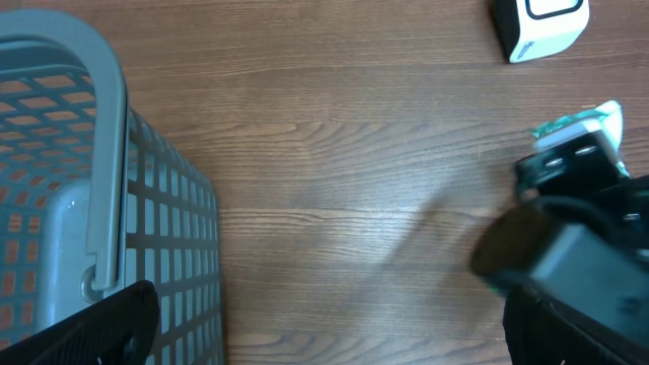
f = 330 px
Question: So how far away from us is the grey basket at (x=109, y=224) in this picture?
A: 8.2 cm B: 34.0 cm C: 16.7 cm
Answer: C

Question: left or right for the grey basket
A: right B: left
Answer: B

